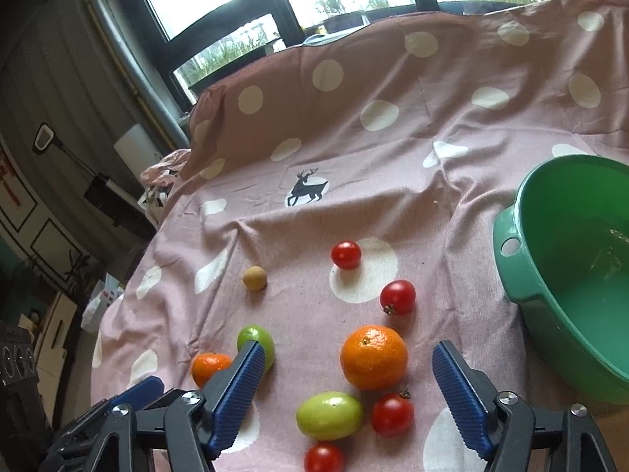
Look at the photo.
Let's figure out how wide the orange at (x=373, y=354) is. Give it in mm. ~45 millimetres
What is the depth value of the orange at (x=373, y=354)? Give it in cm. ~16.4 centimetres
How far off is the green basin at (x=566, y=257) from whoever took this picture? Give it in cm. ~18.5 centimetres
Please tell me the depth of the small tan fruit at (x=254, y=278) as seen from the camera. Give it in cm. ~27.9 centimetres
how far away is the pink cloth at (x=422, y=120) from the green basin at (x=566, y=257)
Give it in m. ~0.305 metres
